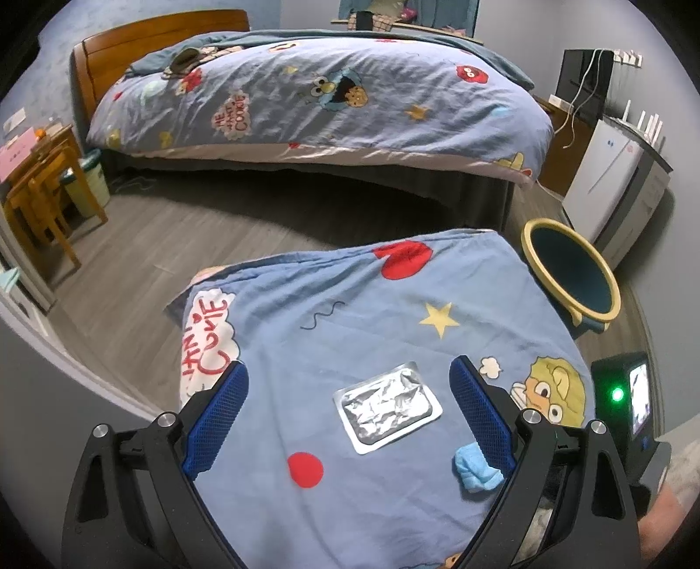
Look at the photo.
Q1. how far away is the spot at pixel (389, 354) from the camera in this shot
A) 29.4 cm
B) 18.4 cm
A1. A)

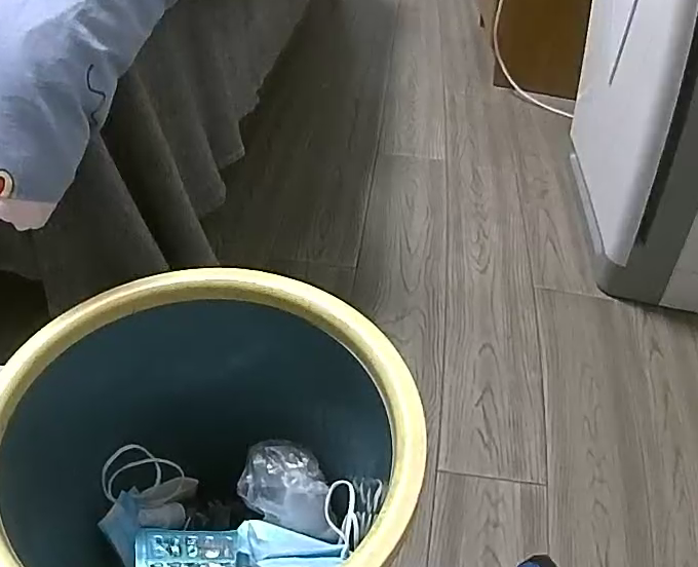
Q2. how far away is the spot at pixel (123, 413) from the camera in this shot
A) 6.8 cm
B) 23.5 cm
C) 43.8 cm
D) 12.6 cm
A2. C)

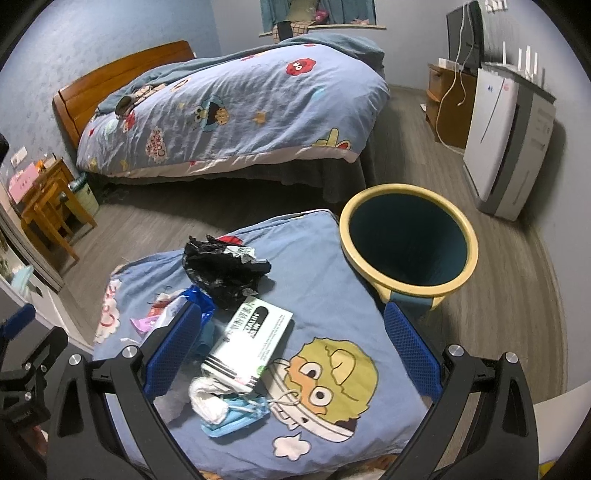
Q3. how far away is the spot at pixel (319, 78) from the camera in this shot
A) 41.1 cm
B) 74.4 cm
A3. A)

